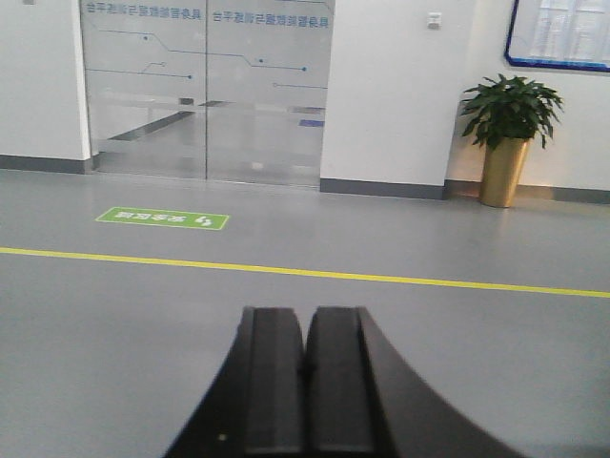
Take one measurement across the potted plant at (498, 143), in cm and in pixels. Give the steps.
True span ≈ 92.0 cm
Endpoints: (480, 199), (520, 77)
Span in pixels = √((520 - 480)² + (199 - 77)²) = 128 px
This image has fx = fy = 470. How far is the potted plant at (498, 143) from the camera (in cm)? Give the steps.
Distance from the camera = focal length · true span / span in pixels = 470 · 92.0 / 128 = 337.8 cm
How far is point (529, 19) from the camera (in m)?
3.469
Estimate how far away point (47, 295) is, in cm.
196.5
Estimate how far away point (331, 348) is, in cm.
9.6
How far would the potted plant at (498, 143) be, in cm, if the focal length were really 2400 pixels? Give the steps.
Distance from the camera = focal length · true span / span in pixels = 2400 · 92.0 / 128 = 1725.0 cm
